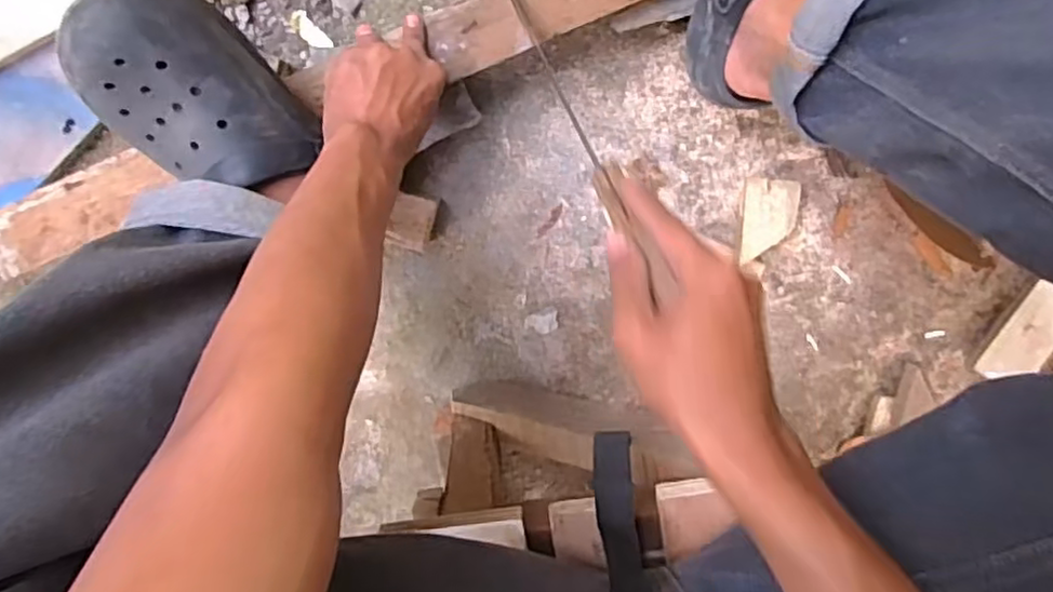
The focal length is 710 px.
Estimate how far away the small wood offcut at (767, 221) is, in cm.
67.8
